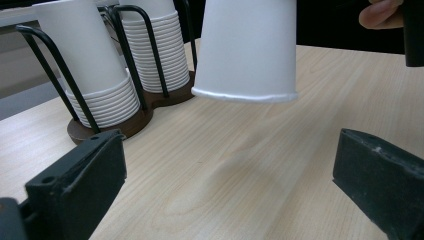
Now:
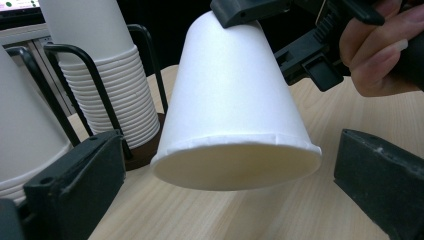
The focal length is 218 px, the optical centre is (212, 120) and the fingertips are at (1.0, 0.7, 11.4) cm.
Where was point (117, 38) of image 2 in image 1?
[165, 2]
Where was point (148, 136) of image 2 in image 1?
[181, 83]
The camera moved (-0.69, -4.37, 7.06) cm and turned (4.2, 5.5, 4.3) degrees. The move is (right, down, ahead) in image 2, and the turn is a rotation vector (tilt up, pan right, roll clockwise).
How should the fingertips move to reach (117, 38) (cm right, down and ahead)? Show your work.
Same point in image 1: (165, 2)
Lens distortion: small
With the camera's turn undone = (165, 2) rotated by (-4.2, -5.5, -4.3) degrees = (137, 24)
Disparity in x = 137 - 117 = 20 px
Pixels from centre = 137 - 212 = -75 px
Depth = (focal length * move right - pixels from centre * move ahead) / disparity = (218 * (-0.69) - (-75) * 7.06) / 20 = (-150.42 - (-529.5)) / 20 = 379.08 / 20 = 19.0 cm
Right of the camera = (x - centre x) * depth / focal length = (117 - 212) * 19.0 / 218 = -8.3 cm
Down from the camera = (y - centre y) * depth / focal length = (38 - 120) * 19.0 / 218 = -7.1 cm
Offset = (right, down, depth) - fingertips = (-8.3, -7.1, 19.0) - (1.0, 0.7, 11.4) = (-9.3, -7.8, 7.6) cm
If I closed now, would that point be between the fingertips? no
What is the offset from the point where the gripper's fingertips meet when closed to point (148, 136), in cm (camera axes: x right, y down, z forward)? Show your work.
Same point in image 1: (181, 83)
Lens distortion: small
With the camera's turn undone = (181, 83) rotated by (-4.2, -5.5, -4.3) degrees = (158, 102)
Disparity in y = 102 - 136 = -34 px
Pixels from centre = 102 - 120 = -18 px
Depth = (focal length * move down - pixels from centre * move ahead) / disparity = (218 * (-4.37) - (-18) * 7.06) / (-34) = (-952.66 - (-127.08)) / (-34) = -825.58 / (-34) = 24.3 cm
Right of the camera = (x - centre x) * depth / focal length = (148 - 212) * 24.3 / 218 = -7.1 cm
Down from the camera = (y - centre y) * depth / focal length = (136 - 120) * 24.3 / 218 = 1.8 cm
Offset = (right, down, depth) - fingertips = (-7.1, 1.8, 24.3) - (1.0, 0.7, 11.4) = (-8.1, 1.1, 12.9) cm
If I closed now, would that point be between the fingertips? no
